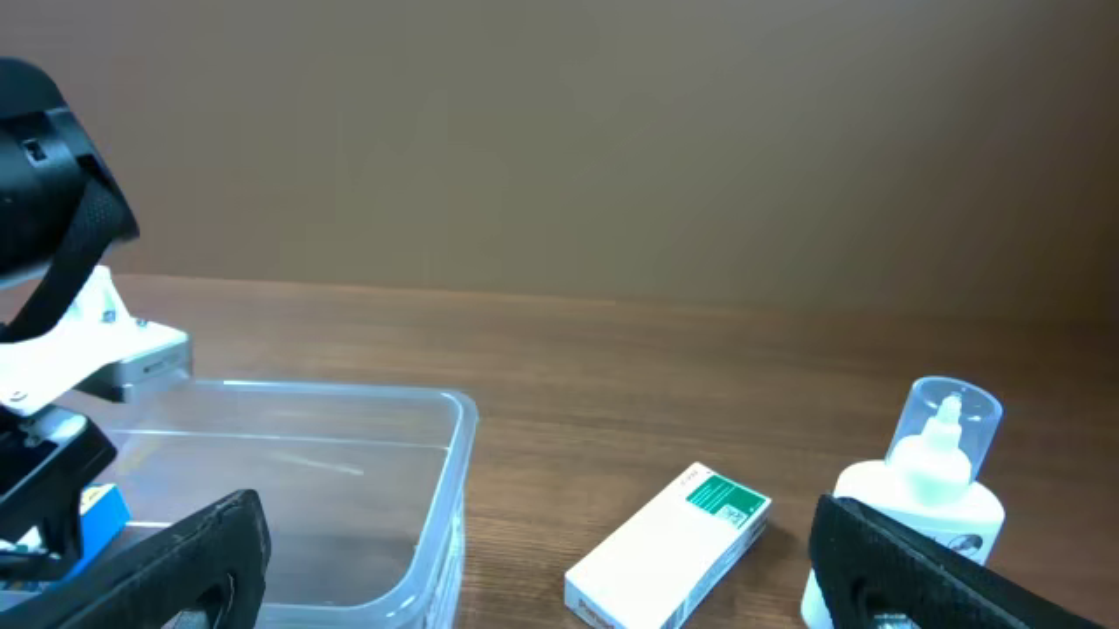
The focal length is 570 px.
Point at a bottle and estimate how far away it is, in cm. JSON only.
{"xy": [918, 486], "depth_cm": 22.3}
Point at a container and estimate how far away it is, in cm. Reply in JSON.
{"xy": [347, 451], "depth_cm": 30.3}
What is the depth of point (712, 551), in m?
0.29
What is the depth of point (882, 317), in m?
0.60
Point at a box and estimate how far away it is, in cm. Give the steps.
Position in the image: (639, 584)
Edges: (635, 513), (704, 594)
Span in the image = √((704 - 635)² + (594 - 513)²) = 106 px
Actual span ≈ 5.2 cm
Depth = focal length · actual span / span in the image = 570 · 5.2 / 106 = 28.0 cm
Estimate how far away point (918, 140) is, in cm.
53.1
